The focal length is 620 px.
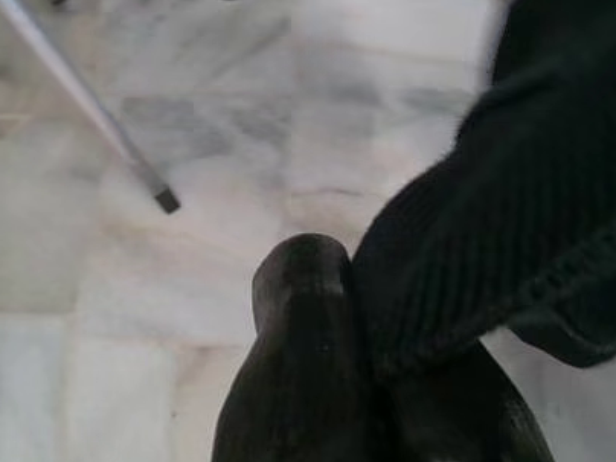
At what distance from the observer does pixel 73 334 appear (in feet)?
2.601

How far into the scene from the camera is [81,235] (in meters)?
0.831

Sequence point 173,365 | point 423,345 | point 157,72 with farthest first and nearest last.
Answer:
point 157,72
point 173,365
point 423,345

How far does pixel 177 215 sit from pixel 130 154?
104 mm

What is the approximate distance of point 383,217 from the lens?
9.0 cm

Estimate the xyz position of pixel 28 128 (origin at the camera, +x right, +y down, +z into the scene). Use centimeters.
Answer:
(-41.3, -15.1, 89.8)

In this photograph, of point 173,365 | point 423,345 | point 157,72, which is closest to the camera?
point 423,345

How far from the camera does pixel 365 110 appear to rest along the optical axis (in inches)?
32.62

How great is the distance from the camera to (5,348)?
802 millimetres

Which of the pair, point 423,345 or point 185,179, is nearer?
point 423,345

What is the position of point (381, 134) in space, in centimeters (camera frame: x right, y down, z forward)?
(9.8, -12.7, 81.4)

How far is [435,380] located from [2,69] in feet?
3.420

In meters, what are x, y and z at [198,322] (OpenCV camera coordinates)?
(-0.136, 0.114, 0.773)

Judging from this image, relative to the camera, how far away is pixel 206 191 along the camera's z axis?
82.5 cm

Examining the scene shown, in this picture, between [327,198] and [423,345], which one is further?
[327,198]

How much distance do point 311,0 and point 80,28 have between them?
367 mm

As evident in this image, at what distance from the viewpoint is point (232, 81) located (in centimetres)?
87.1

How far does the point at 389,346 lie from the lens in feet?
0.216

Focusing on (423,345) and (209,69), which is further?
(209,69)

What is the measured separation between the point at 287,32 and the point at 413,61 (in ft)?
0.619

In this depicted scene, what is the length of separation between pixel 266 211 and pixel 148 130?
21.6 cm

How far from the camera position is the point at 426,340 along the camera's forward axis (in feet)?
0.212

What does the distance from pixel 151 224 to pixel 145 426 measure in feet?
0.833
